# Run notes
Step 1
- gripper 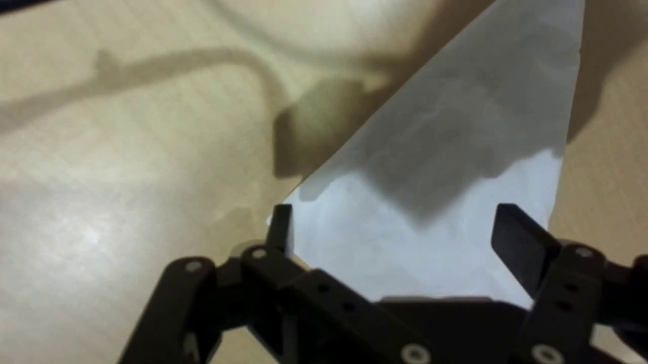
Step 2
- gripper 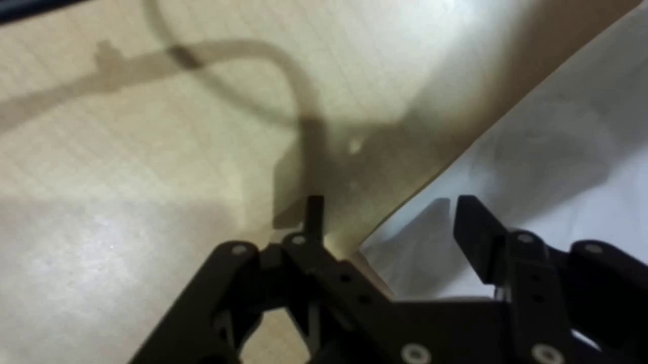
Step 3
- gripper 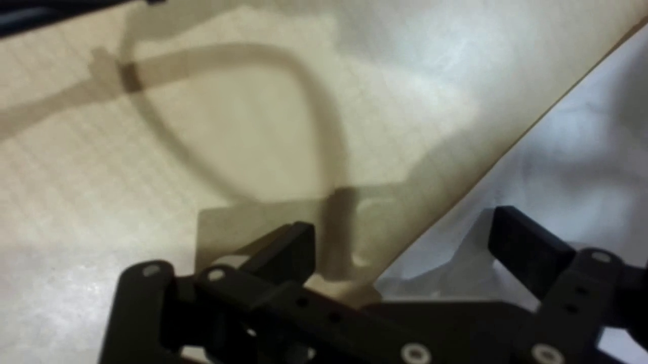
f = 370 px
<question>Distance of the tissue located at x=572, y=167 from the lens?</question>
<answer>164 mm</answer>
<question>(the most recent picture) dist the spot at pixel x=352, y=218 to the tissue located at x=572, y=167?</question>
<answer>101 mm</answer>
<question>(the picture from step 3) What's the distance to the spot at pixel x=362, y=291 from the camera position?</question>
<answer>154 mm</answer>
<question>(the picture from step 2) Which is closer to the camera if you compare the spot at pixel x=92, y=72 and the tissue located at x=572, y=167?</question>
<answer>the spot at pixel x=92, y=72</answer>
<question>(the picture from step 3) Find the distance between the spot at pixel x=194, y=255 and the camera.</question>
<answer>142 mm</answer>
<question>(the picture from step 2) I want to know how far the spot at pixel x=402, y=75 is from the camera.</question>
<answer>165 mm</answer>
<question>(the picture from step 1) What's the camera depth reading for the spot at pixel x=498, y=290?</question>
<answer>229 mm</answer>
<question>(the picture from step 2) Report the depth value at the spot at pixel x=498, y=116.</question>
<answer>177 mm</answer>
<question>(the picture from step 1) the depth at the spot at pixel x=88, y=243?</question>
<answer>180 mm</answer>
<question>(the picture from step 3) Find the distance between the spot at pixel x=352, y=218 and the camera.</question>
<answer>151 mm</answer>
